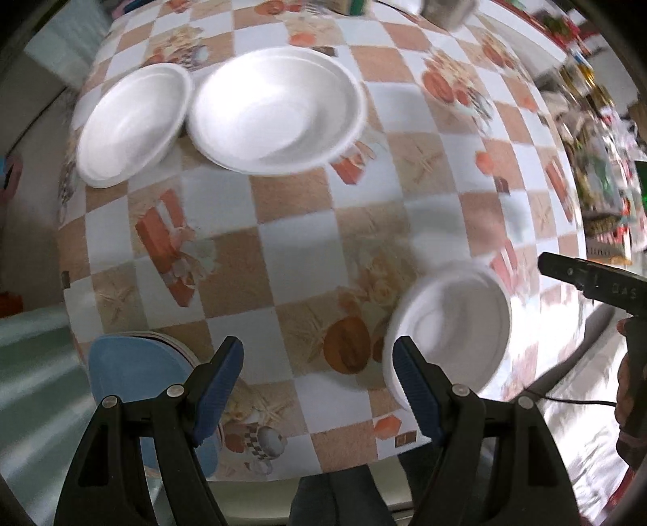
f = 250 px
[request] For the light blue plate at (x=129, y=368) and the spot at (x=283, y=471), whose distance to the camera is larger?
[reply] the spot at (x=283, y=471)
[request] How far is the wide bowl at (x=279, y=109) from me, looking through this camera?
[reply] 7.7 in
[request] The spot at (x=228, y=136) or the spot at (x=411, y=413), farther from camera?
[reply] the spot at (x=411, y=413)
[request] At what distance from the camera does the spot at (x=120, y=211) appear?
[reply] 7.3 in
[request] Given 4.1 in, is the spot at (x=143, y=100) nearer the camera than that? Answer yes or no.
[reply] no
